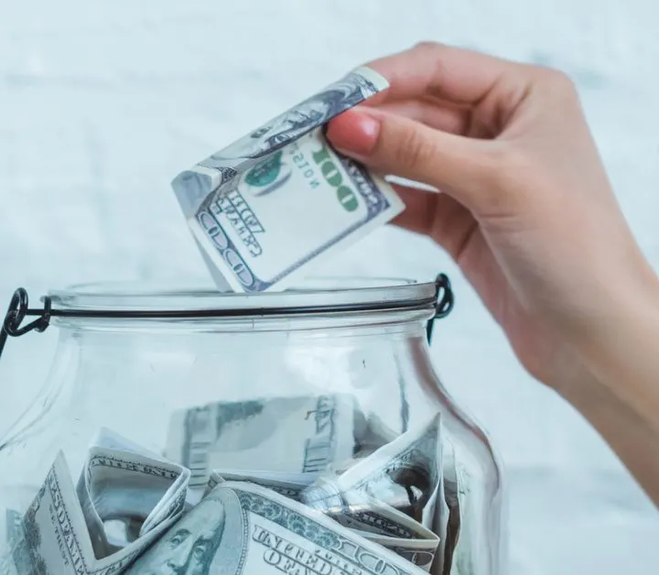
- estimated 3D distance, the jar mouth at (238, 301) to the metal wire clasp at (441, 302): 0.093 m
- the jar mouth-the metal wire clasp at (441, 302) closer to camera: The jar mouth
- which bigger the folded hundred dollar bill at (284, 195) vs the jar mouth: The jar mouth
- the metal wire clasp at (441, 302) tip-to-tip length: 0.026 m
